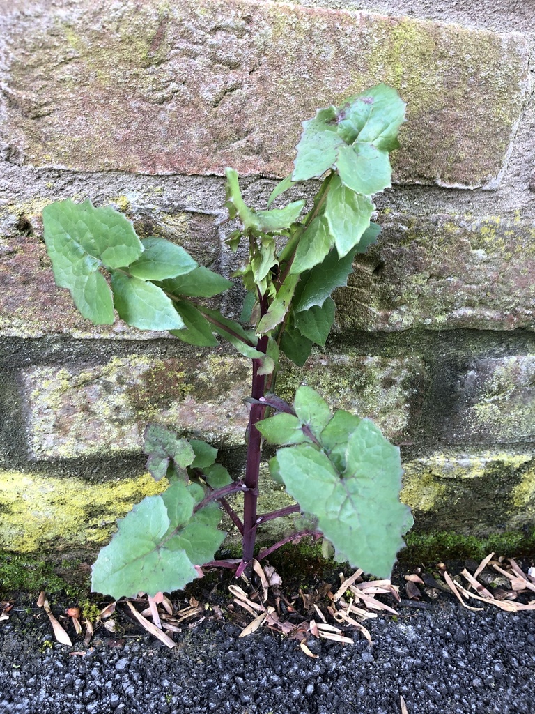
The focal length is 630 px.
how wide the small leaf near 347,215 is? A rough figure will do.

2 cm

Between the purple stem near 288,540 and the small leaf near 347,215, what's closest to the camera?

the small leaf

